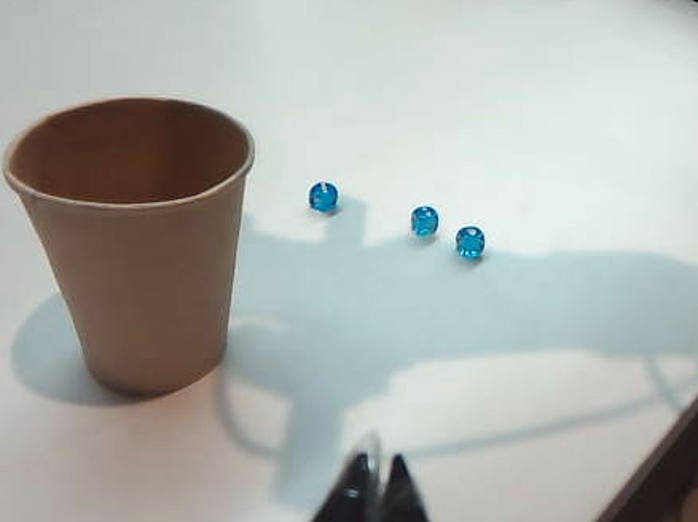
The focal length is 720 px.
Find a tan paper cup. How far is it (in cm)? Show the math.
Position in the image: (126, 185)
Endpoints: (104, 103), (217, 361)
Apparent span = √((217 - 104)² + (361 - 103)²) = 282 px
Physical span ≈ 10.8 cm
Distance = focal length × physical span / apparent span = 720 × 10.8 / 282 = 27.6 cm
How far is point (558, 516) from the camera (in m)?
0.257
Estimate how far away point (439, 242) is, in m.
0.381
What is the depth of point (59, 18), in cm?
54.9
